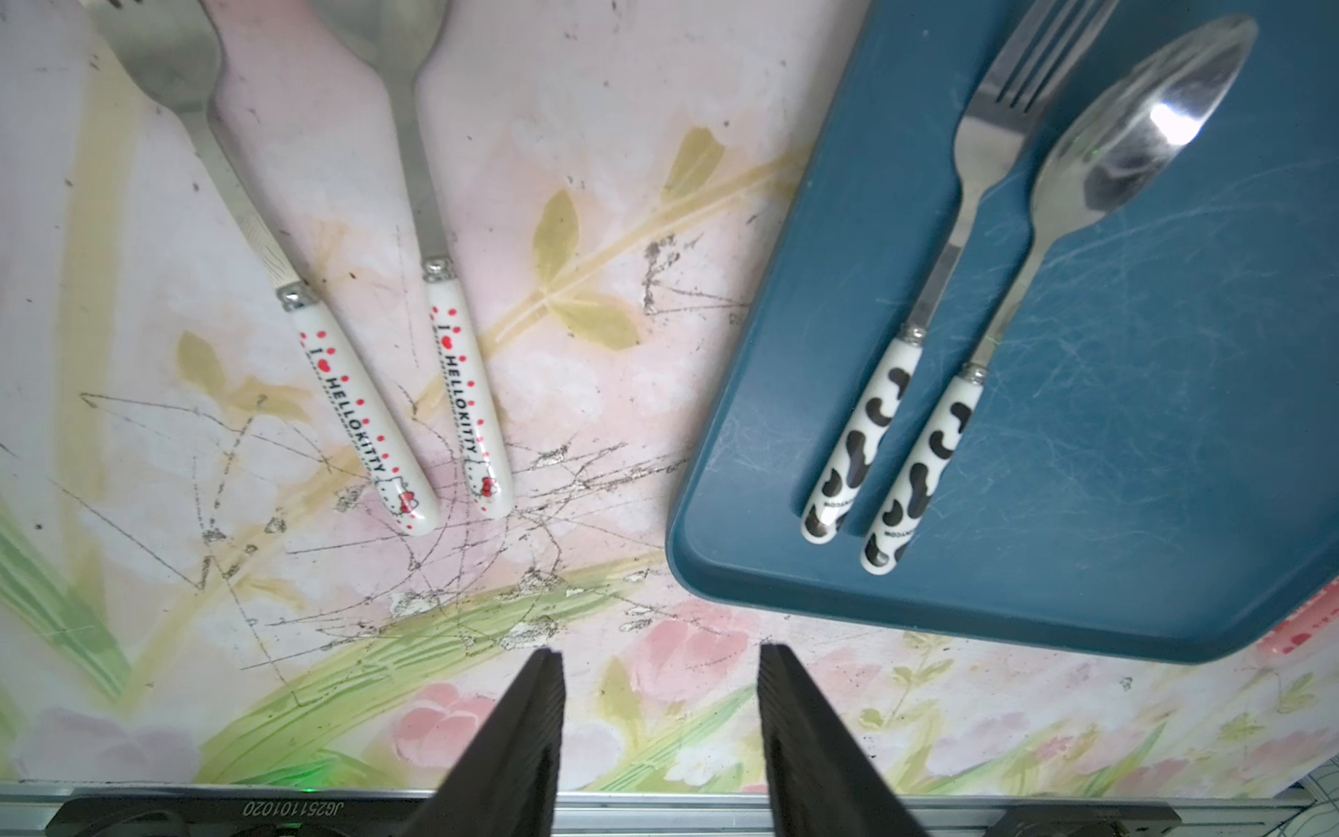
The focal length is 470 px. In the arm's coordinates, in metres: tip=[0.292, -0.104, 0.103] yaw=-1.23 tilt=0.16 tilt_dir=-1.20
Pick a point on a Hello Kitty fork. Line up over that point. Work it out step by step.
Hello Kitty fork: at (347, 405)
Where the gripper would land: (625, 440)
Offset right in the image ~ -0.085 m
Offset up in the image ~ 0.026 m
Image right, in the arm's axes = (cos(yaw), sin(yaw)) = (cos(-1.23), sin(-1.23)) = (0.334, -0.942)
Image up, in the arm's axes = (-sin(yaw), cos(yaw)) = (0.942, 0.334)
Move = offset right * image right + offset up * image up = -0.085 * (0.334, -0.942) + 0.026 * (0.942, 0.334) = (-0.004, 0.089) m
New position = tip + move = (0.292, -0.104) + (-0.004, 0.089) = (0.288, -0.015) m
Length of the move = sqrt((-0.004)**2 + 0.089**2) = 0.089 m
Lined up before moving (within 0.02 m)? 0.089 >= 0.02, so no
